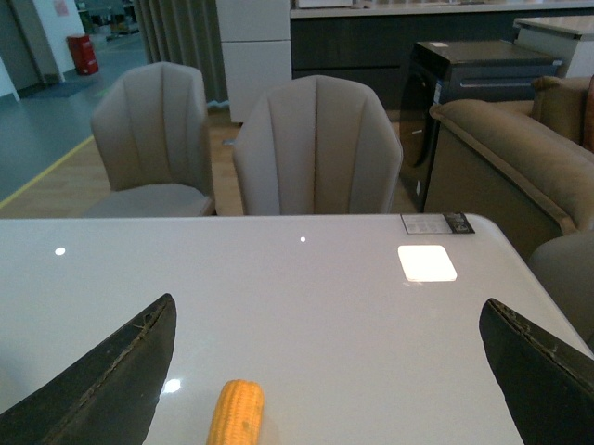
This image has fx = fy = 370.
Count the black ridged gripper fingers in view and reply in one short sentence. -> There are two black ridged gripper fingers.
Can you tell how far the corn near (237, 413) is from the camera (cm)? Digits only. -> 36.5
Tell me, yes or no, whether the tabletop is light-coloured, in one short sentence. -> Yes, the tabletop is light-coloured.
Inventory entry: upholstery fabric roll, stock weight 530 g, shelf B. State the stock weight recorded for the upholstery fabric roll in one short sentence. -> The recorded stock weight is 530 g.
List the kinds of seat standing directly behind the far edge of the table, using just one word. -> Chairs
